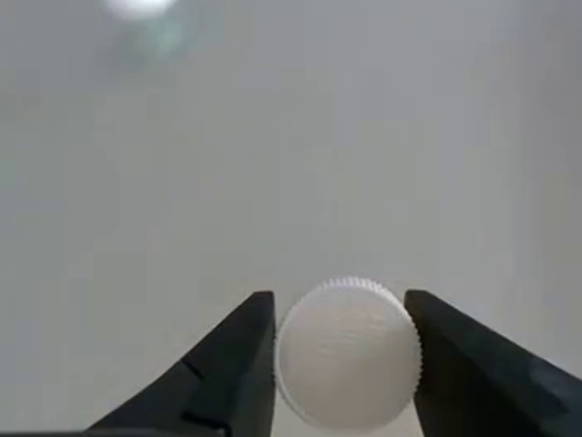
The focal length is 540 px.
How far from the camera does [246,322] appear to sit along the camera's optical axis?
3.51 inches

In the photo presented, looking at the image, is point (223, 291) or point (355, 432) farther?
point (223, 291)

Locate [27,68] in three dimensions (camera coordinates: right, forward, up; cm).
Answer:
(-13.8, 28.4, 7.9)

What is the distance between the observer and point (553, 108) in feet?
1.05

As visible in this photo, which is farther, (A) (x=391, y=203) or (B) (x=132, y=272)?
(A) (x=391, y=203)

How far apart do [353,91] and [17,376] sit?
23.0cm

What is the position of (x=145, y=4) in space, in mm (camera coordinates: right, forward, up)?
(-63, 235, 93)

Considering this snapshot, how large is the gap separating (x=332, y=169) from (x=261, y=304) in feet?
0.67

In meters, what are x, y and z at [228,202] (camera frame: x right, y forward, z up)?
(-0.033, 0.287, 0.009)

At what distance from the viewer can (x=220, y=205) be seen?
0.29 metres

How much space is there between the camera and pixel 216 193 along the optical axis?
287 millimetres

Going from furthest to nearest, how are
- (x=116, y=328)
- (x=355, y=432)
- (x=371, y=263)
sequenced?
(x=371, y=263) > (x=116, y=328) > (x=355, y=432)

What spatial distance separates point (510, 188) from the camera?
309mm

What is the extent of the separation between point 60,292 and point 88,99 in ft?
0.33

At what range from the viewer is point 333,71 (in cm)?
30.5

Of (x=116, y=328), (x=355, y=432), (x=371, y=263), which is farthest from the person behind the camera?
(x=371, y=263)

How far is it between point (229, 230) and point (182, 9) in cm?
12.6

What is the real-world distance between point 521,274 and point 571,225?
0.144 feet

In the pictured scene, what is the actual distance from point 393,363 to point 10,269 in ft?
0.78

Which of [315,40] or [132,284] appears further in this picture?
[315,40]

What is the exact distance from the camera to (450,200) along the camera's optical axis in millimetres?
303

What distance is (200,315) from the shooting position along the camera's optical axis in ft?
0.91

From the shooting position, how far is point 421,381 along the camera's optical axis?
0.09m
